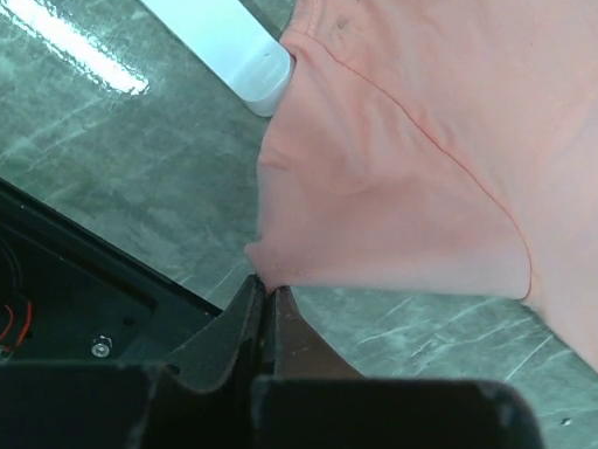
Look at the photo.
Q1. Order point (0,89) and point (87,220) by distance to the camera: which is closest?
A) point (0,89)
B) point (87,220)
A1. A

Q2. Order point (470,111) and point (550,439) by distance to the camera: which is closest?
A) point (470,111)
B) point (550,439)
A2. A

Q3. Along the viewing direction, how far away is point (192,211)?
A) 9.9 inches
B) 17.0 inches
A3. A

